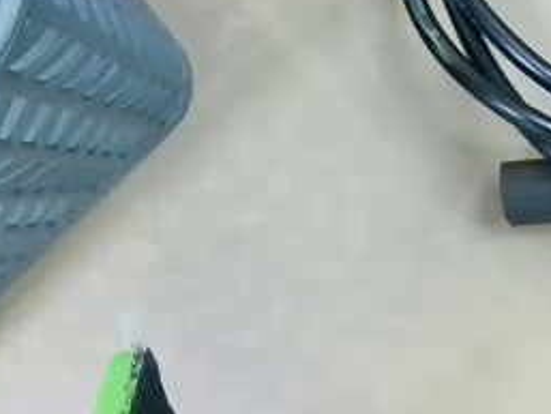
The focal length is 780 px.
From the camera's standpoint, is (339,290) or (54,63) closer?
(54,63)

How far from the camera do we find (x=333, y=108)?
0.242 metres

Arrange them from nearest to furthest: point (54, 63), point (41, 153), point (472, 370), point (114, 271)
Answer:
1. point (54, 63)
2. point (41, 153)
3. point (472, 370)
4. point (114, 271)

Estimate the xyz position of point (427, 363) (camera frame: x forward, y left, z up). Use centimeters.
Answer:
(23.6, -4.7, -4.9)

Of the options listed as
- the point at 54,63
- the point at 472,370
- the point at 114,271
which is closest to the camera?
the point at 54,63

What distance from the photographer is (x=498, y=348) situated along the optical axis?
231 mm

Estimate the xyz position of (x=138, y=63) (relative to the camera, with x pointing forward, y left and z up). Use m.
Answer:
(0.201, 0.036, 0.038)

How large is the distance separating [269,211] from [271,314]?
3.3 centimetres

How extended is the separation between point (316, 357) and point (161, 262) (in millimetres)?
59

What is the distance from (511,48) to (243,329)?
12.0 cm

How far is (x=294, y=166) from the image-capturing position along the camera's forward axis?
0.804 feet

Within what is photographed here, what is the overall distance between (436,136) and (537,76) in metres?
0.043

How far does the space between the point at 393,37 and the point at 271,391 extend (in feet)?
0.391

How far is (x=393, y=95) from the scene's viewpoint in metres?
0.238

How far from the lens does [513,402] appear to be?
230mm

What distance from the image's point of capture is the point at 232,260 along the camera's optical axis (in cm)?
25.0

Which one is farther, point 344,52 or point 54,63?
point 344,52

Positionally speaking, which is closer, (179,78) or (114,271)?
(179,78)

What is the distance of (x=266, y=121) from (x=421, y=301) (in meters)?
0.075

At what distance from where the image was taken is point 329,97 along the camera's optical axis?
0.243m

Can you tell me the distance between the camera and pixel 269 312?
9.73 inches

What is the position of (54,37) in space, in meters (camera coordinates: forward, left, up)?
(0.148, 0.044, 0.033)

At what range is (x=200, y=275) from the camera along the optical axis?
0.827 ft
